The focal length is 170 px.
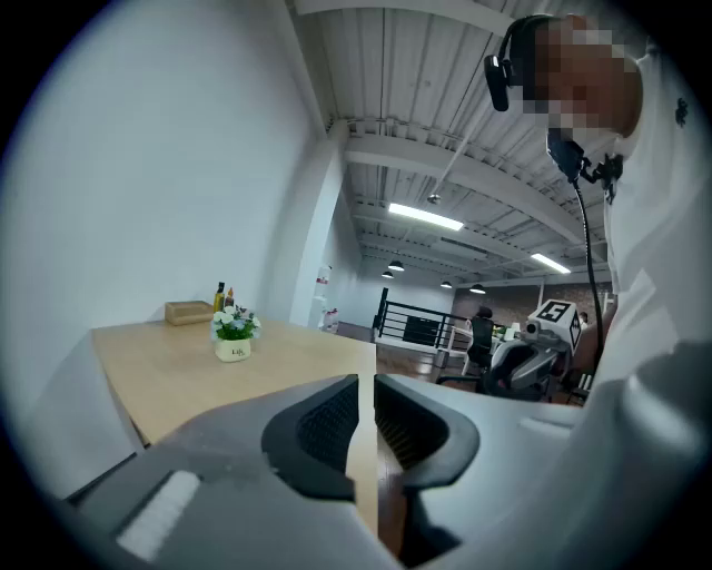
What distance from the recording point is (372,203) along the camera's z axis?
305.7 centimetres

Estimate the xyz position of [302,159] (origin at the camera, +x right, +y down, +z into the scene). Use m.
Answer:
(-0.530, -1.169, 1.281)

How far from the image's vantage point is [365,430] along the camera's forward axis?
33.1 centimetres

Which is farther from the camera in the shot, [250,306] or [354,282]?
[354,282]

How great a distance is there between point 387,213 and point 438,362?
2900 mm

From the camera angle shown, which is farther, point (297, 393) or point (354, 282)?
point (354, 282)

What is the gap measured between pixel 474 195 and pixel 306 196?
230.2 centimetres

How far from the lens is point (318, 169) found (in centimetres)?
139.2

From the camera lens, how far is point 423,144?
148.4 cm

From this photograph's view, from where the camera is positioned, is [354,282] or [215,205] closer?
[215,205]

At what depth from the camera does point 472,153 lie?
1.370 m

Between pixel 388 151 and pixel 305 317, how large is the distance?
201.6 centimetres

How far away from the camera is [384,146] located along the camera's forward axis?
152.8cm

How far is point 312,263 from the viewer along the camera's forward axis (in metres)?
1.608

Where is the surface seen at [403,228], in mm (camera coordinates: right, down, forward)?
(1000, -1343, 3689)

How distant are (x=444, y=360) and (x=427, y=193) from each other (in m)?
2.733

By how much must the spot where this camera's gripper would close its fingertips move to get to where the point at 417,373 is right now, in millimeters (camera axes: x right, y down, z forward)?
(843, 1221, 2135)

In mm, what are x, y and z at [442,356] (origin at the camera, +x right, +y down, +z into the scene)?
(1380, 1172, 2539)

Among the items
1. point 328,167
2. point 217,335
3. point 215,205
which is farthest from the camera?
point 328,167

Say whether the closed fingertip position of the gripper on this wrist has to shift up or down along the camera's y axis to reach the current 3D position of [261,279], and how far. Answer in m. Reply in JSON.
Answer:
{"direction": "up", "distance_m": 0.110}

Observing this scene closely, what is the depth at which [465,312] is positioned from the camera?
4253mm

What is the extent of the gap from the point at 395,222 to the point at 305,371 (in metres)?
3.135

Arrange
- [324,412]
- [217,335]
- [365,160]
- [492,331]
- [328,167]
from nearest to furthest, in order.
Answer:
1. [324,412]
2. [217,335]
3. [328,167]
4. [365,160]
5. [492,331]

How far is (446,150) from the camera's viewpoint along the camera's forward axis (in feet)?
4.784

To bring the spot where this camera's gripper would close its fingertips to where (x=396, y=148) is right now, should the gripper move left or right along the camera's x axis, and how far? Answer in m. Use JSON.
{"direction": "right", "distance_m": 0.394}

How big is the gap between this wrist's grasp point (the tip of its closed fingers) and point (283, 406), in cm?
6.3

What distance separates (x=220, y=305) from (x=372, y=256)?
3958mm
